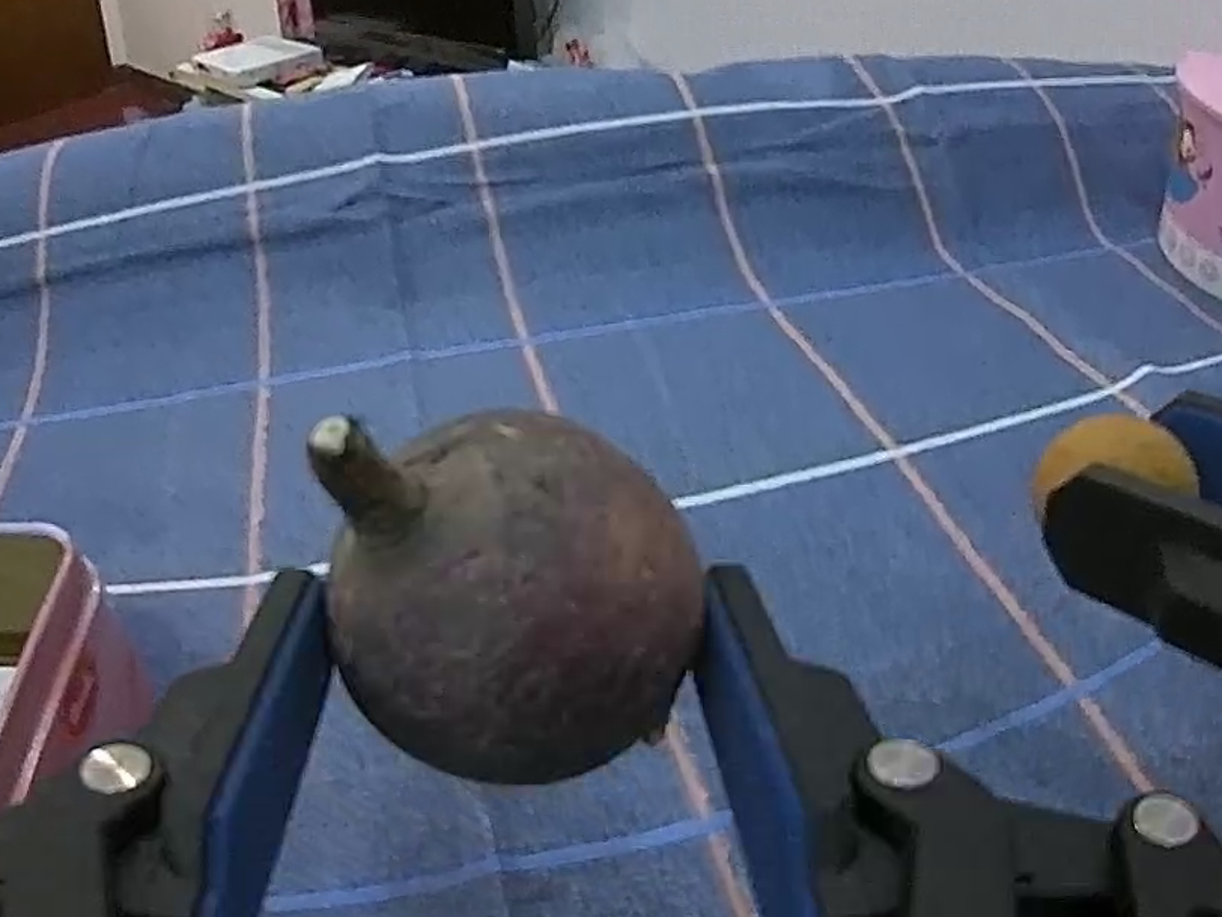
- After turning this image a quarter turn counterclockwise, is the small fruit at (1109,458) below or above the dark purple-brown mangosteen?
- above
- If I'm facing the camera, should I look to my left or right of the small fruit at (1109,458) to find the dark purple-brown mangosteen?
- right
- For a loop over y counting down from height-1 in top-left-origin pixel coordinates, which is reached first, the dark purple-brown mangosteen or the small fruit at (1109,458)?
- the dark purple-brown mangosteen
